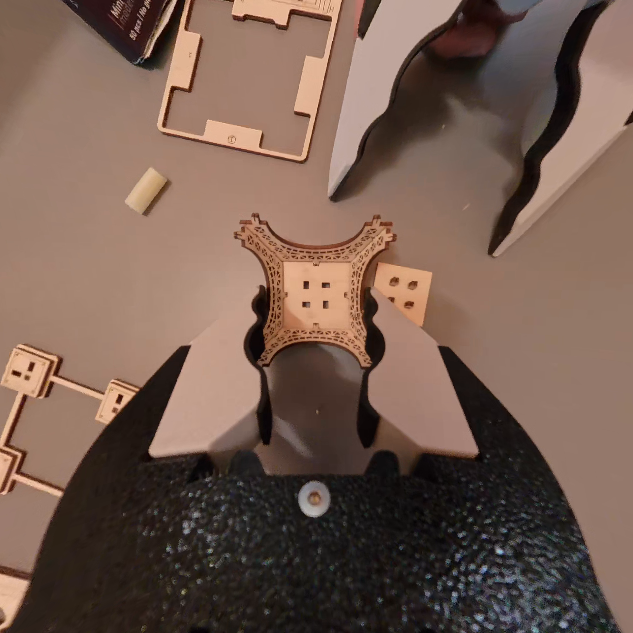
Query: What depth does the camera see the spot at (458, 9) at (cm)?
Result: It's about 9.3 centimeters away.
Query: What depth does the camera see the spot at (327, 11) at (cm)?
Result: It's about 15.5 centimeters away.
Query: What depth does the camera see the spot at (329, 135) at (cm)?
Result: It's about 15.7 centimeters away.
